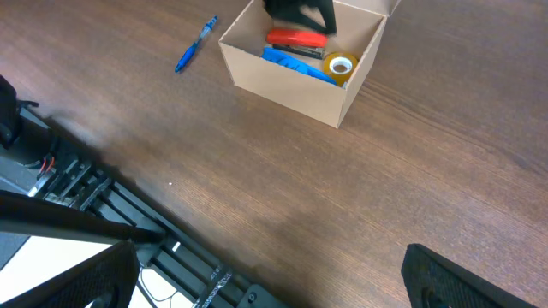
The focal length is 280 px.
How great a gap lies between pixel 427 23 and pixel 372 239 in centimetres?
39.2

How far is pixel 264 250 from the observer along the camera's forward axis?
14.59 inches

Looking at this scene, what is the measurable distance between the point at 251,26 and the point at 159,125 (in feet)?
0.72

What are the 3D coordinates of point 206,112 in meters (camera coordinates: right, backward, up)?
(-0.109, -0.466, 0.068)

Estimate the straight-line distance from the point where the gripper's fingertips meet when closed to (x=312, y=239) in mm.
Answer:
291

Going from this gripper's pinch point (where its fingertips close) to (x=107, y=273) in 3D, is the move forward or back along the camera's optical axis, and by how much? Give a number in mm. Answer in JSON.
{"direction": "back", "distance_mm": 18}

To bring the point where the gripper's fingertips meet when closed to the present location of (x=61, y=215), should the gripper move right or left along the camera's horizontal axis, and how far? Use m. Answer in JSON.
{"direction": "left", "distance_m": 0.178}

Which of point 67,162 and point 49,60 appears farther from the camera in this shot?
point 49,60

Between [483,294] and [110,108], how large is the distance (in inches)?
21.97

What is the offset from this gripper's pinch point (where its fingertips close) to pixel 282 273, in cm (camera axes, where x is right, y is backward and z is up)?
(1.4, -26.3, -12.1)

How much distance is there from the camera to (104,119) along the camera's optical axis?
48.6 cm

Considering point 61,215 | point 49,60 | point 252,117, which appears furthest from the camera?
point 49,60

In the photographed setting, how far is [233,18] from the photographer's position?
54.5cm

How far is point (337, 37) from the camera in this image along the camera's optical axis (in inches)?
17.54

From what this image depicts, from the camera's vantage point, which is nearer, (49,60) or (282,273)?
(282,273)

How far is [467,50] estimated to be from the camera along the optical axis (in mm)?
454

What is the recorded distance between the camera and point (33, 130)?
0.40 meters

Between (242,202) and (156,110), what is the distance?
8.99 inches

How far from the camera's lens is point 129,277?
90mm

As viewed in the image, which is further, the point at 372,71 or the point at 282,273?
the point at 372,71

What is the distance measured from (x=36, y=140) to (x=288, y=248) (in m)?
0.40

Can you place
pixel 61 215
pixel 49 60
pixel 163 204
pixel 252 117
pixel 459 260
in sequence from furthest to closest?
pixel 49 60
pixel 252 117
pixel 163 204
pixel 459 260
pixel 61 215

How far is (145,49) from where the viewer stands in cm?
54.0

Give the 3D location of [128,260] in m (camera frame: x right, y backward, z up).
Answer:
(-0.046, -0.088, -0.034)

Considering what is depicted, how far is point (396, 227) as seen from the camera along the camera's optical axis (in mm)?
362

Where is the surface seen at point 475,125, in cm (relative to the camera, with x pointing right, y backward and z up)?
(29.9, -40.3, 4.1)

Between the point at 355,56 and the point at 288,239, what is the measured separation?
31.2 centimetres
